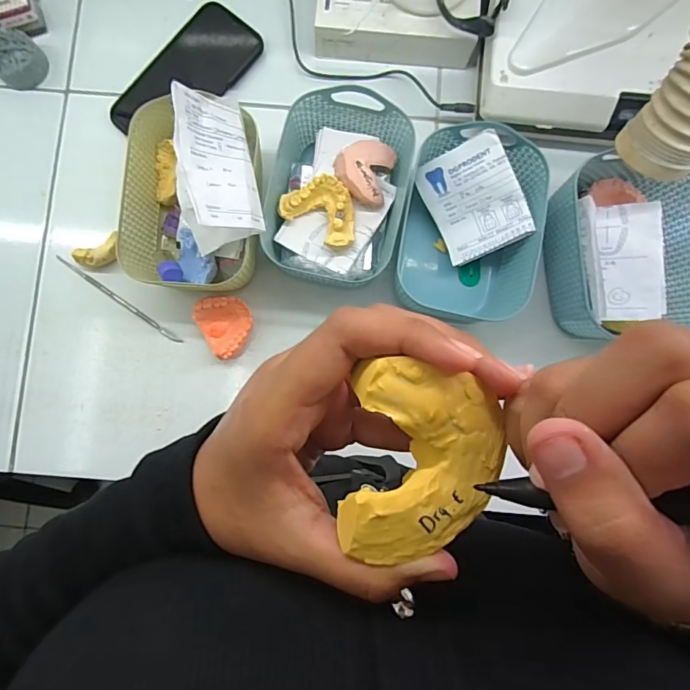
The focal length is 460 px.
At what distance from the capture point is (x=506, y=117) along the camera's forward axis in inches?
17.28

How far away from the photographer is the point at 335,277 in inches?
16.53

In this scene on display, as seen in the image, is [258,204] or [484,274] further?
[484,274]

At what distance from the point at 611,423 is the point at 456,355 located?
0.139ft

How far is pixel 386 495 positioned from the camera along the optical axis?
0.148 m

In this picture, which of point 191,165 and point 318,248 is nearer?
point 191,165

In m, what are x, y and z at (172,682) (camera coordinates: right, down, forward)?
(-0.052, 0.100, 0.143)

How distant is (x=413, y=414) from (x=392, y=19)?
0.456m

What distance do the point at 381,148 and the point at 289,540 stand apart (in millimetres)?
377

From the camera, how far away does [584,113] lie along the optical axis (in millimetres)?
433

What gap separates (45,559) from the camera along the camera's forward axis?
215mm

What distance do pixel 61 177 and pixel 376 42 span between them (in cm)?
35.8

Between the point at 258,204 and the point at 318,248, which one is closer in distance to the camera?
the point at 258,204

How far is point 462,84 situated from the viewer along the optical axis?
1.674 feet

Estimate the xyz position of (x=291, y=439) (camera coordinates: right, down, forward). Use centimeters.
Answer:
(-1.8, 3.1, 15.4)

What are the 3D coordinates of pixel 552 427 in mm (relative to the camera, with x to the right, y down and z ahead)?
(49, 19, 113)

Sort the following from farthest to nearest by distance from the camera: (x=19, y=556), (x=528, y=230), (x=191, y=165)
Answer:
(x=528, y=230)
(x=191, y=165)
(x=19, y=556)

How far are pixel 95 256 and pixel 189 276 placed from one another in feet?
0.313

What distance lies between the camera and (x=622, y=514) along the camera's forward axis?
10.5 cm

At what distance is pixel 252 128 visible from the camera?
1.255ft

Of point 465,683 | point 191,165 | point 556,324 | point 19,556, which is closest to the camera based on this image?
point 465,683

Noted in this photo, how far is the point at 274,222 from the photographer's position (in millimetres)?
426

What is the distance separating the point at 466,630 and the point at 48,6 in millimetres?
669
